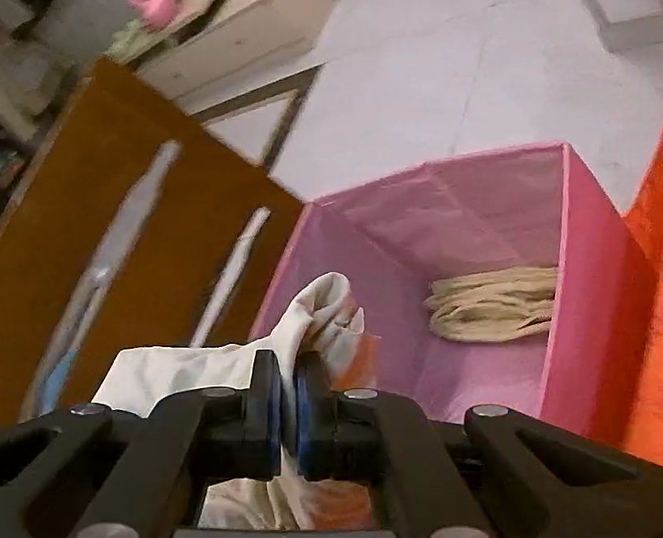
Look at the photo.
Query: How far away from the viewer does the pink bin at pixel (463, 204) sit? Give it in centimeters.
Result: 52.4cm
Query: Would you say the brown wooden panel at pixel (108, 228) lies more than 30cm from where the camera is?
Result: yes
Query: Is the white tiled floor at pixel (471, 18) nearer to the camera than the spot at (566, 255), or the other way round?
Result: the spot at (566, 255)
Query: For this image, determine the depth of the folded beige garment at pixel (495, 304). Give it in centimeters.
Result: 59.0cm
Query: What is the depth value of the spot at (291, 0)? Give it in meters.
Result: 2.477m
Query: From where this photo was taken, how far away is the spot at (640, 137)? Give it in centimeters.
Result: 112.1cm
